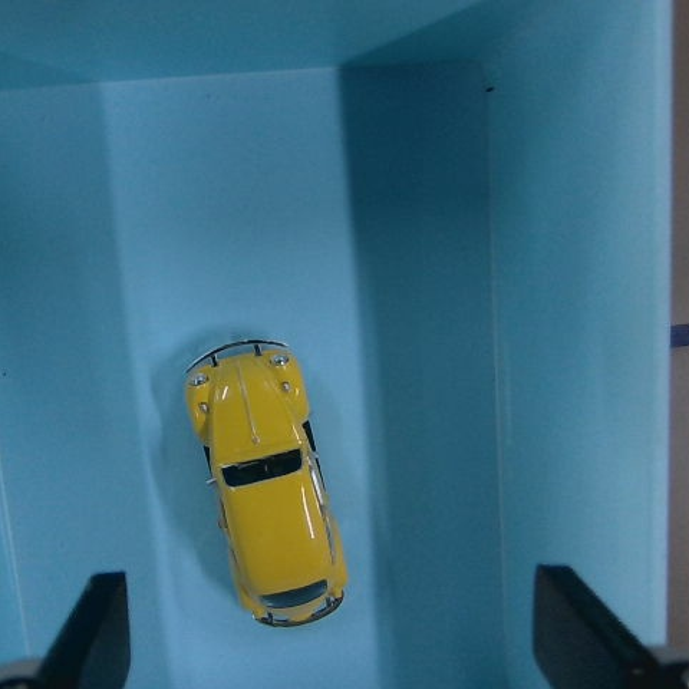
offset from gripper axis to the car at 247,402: left: 0.02 m and up: 0.03 m
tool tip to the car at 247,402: 0.10 m
